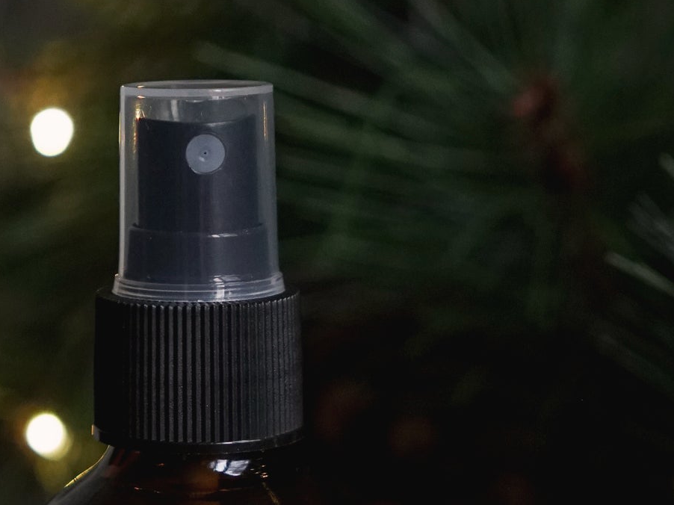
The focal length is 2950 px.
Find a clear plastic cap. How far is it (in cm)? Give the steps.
Pixel: (196, 192)
Edge pixels: (194, 81), (201, 299)
Size in pixels = √((201 - 194)² + (299 - 81)²) = 218 px
Physical size ≈ 2.9 cm
Distance = focal length × physical size / size in pixels = 2950 × 2.9 / 218 = 39.2 cm
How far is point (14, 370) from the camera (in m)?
0.57
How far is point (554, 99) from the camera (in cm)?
49.0
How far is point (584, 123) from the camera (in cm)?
49.2
